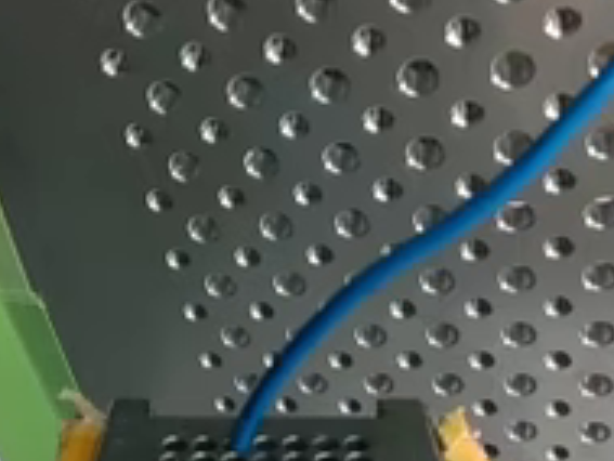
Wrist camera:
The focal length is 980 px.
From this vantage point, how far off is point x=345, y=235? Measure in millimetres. 258
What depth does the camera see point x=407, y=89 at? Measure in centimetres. 22.9
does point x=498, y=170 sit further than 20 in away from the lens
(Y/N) N.
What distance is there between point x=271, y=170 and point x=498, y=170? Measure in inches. 2.2
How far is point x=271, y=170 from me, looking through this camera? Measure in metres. 0.250
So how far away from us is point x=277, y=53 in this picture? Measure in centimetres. 22.9
